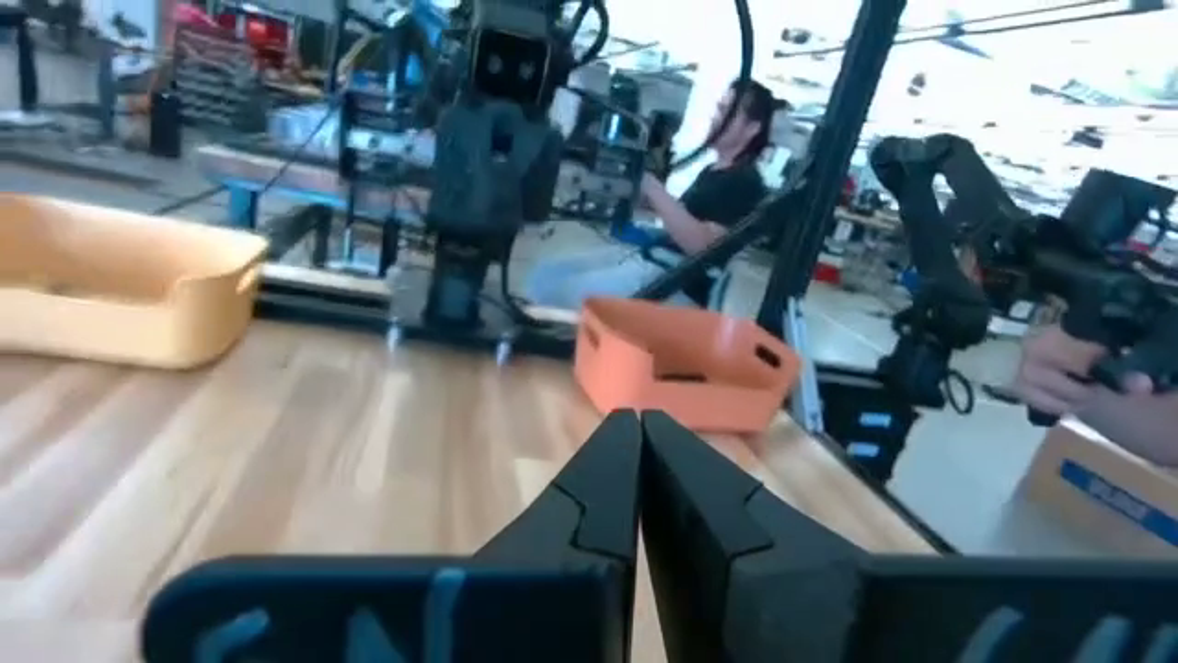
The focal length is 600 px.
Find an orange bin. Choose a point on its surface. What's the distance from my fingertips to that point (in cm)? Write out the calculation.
Where the fingertips would meet: pixel (648, 441), depth: about 11.0 cm
Orange bin: pixel (689, 361), depth: about 65.0 cm
Forward = object depth - fingertip depth = 65.0 - 11.0 = 54.0 cm
Right of the fingertips: about 9.5 cm
Down from the fingertips: about 0.8 cm
Total distance = sqrt(forward^2 + right^2 + down^2) = sqrt(54.0^2 + 9.5^2 + 0.8^2) = 54.8 cm
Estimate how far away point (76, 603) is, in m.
0.246
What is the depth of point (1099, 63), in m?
3.873
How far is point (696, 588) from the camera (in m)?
0.071
